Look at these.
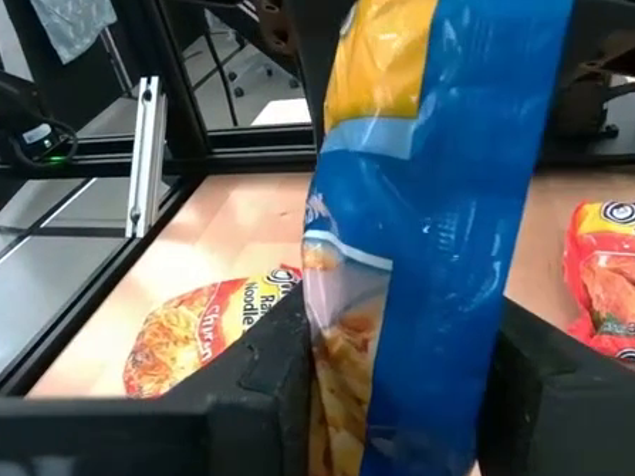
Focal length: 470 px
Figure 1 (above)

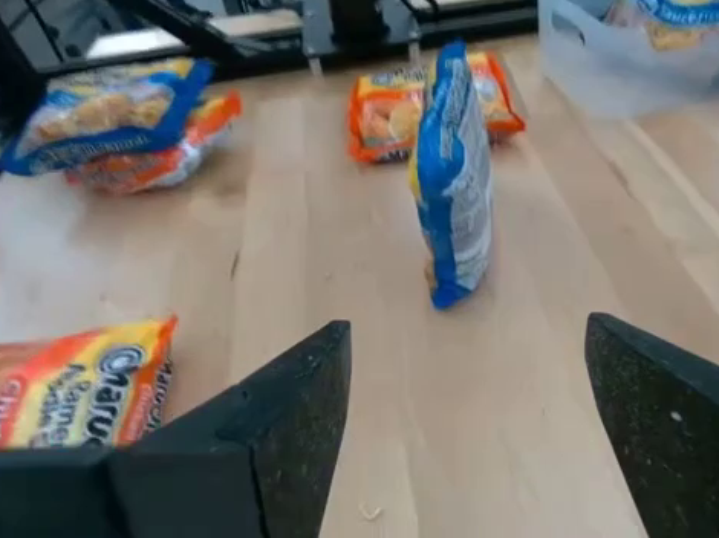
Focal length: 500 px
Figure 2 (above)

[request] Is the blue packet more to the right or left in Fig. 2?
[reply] left
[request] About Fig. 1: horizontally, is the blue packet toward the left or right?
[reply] right
